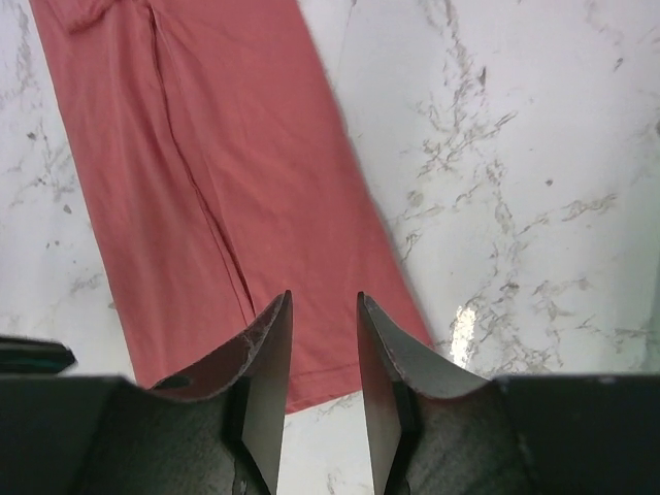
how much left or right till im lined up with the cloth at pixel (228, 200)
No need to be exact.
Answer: 8 centimeters to the left
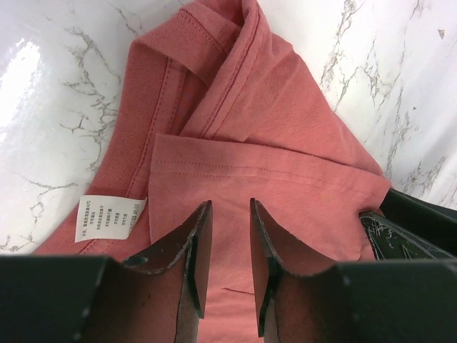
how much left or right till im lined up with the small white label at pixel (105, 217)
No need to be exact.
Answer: 7 centimeters to the left
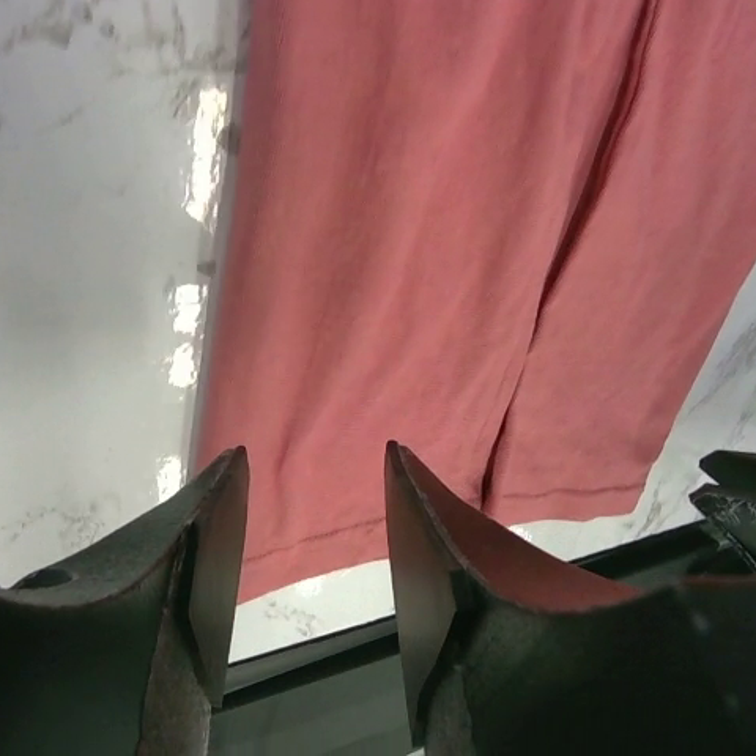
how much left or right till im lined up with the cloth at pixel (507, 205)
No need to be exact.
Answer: 6 centimeters to the right
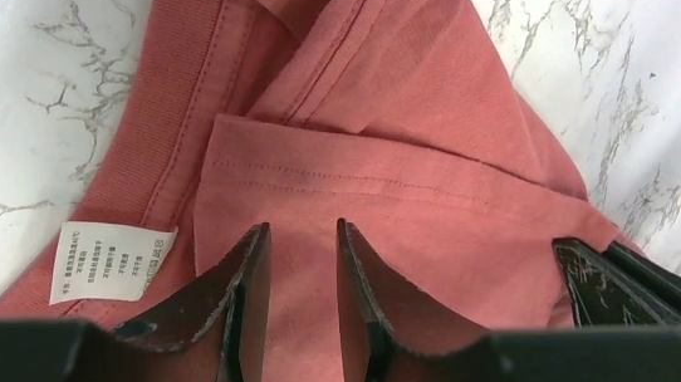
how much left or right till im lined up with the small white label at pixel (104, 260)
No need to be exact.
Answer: 6 centimeters to the left
